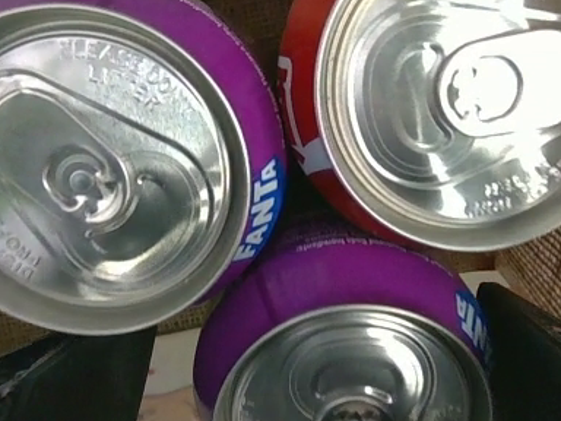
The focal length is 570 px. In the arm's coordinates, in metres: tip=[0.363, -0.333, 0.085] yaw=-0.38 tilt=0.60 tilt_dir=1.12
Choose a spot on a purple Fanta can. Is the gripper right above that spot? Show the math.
Purple Fanta can: pixel (79, 165)
Spot straight below the gripper: (312, 290)
Gap right in the image ≈ -0.039 m
Gap up in the image ≈ 0.043 m
Image right, in the arm's axes = (cos(yaw), sin(yaw)) = (cos(-0.38), sin(-0.38)) = (0.929, -0.371)
Image up, in the arm's axes = (-sin(yaw), cos(yaw)) = (0.371, 0.929)
Move = gap right · image right + gap up · image up = -0.039 · (0.929, -0.371) + 0.043 · (0.371, 0.929) = (-0.020, 0.054) m
New position = tip + move = (0.363, -0.333) + (-0.020, 0.054) = (0.343, -0.279) m
Distance to move = √((-0.020)² + 0.054²) = 0.058 m
Lined up (within 0.02 m)? 0.058 ≥ 0.02, so no
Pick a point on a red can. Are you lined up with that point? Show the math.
Red can: pixel (488, 70)
Spot straight below the gripper: (312, 290)
Gap right in the image ≈ 0.026 m
Gap up in the image ≈ 0.057 m
Image right, in the arm's axes = (cos(yaw), sin(yaw)) = (cos(-0.38), sin(-0.38)) = (0.929, -0.371)
Image up, in the arm's axes = (-sin(yaw), cos(yaw)) = (0.371, 0.929)
Move = gap right · image right + gap up · image up = 0.026 · (0.929, -0.371) + 0.057 · (0.371, 0.929) = (0.045, 0.043) m
New position = tip + move = (0.363, -0.333) + (0.045, 0.043) = (0.408, -0.290) m
Distance to move = √(0.045² + 0.043²) = 0.062 m
Lined up (within 0.02 m)? 0.062 ≥ 0.02, so no
